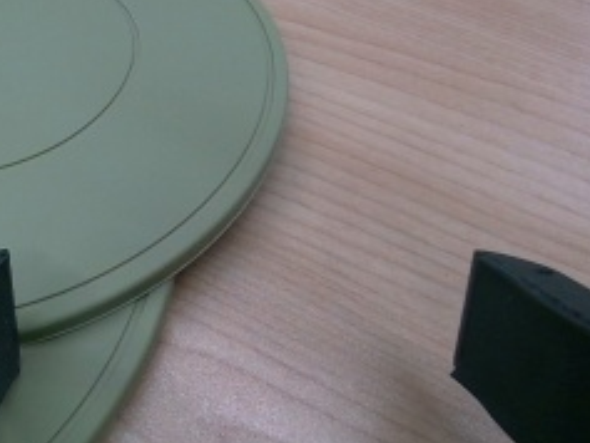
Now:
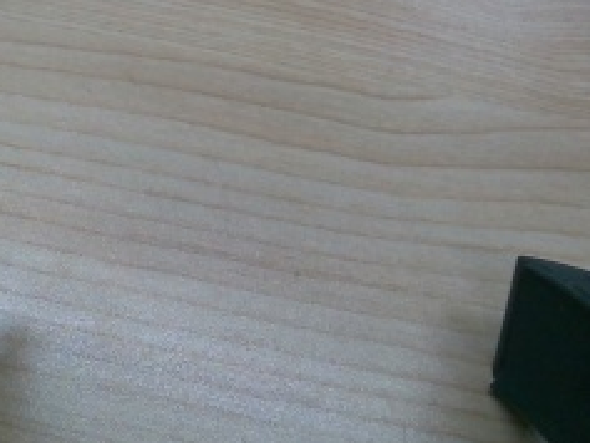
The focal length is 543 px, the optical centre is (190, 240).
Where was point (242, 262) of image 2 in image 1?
out of view
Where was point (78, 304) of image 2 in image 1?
hidden
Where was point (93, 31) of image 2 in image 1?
[479, 62]
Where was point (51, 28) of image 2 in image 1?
[443, 52]
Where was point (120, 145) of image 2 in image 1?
[511, 156]
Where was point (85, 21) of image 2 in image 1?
[472, 53]
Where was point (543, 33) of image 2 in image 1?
out of view
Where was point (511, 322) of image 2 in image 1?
on the gripper
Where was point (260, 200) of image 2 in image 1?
out of view
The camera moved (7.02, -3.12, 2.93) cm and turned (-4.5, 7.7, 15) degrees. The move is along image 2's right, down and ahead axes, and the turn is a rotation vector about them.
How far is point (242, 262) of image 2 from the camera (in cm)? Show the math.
Match in image 1: out of view, so can't triangulate
Estimated depth: about 10.6 cm
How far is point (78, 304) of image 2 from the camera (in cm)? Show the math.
Match in image 1: hidden, so can't triangulate
Estimated depth: about 10.2 cm
